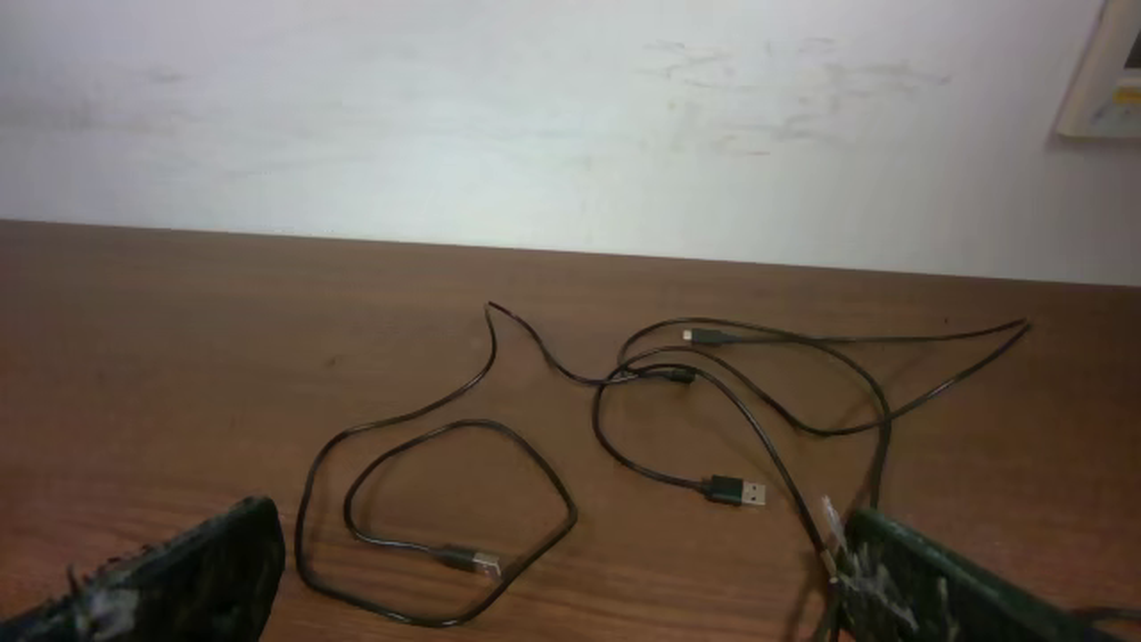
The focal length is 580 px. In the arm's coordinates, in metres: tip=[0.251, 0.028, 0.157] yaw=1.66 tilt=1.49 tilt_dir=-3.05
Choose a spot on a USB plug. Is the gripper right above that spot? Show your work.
USB plug: at (738, 491)
Going straight down, the gripper lands: below the picture
Offset right in the picture: about 0.095 m
Offset up in the picture: about 0.172 m
Picture right, in the arm's axes = (cos(yaw), sin(yaw)) = (cos(1.66), sin(1.66)) = (-0.089, 0.996)
Picture up, in the arm's axes = (-sin(yaw), cos(yaw)) = (-0.996, -0.089)
Move = offset right * picture right + offset up * picture up = 0.095 * (-0.089, 0.996) + 0.172 * (-0.996, -0.089) = (-0.180, 0.079) m
Goal = tip + move = (0.251, 0.028) + (-0.180, 0.079) = (0.071, 0.107) m
Length of the move = sqrt((-0.180)^2 + 0.079^2) = 0.197 m
Lined up (within 0.02 m)? 0.197 >= 0.02, so no
